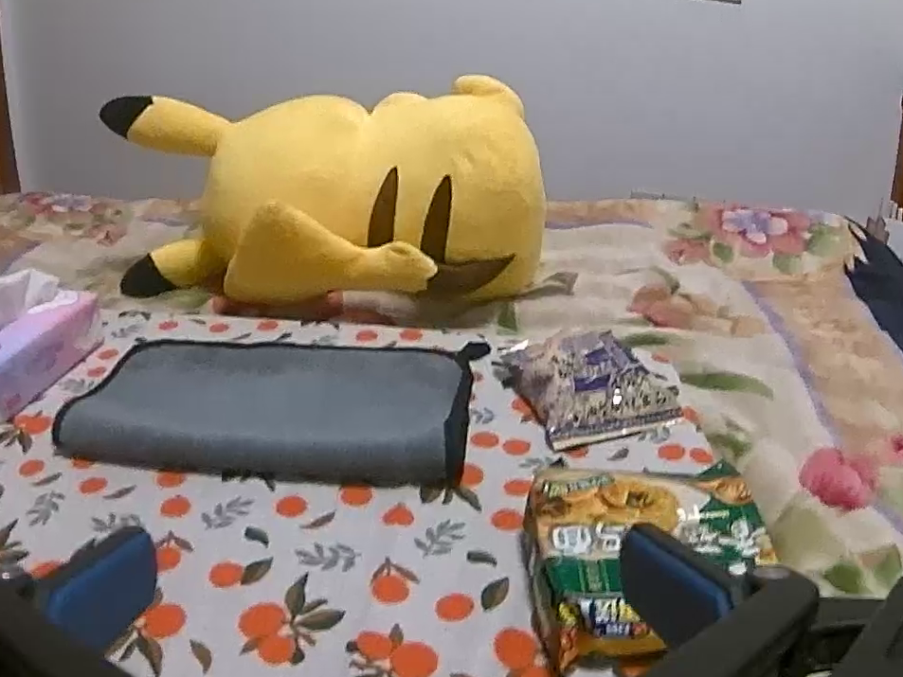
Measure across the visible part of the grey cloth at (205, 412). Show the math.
Real span ≈ 30.6 cm
Opposite edges: (62, 411), (467, 415)
Span in pixels = √((467 - 62)² + (415 - 411)²) = 405 px
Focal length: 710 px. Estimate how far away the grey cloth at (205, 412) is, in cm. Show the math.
Distance = focal length × real span / span in pixels = 710 × 30.6 / 405 = 53.6 cm
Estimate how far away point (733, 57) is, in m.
1.50
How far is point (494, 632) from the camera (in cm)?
34.6
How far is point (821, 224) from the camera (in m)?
0.92
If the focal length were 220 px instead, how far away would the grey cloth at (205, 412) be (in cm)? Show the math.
Distance = focal length × real span / span in pixels = 220 × 30.6 / 405 = 16.6 cm
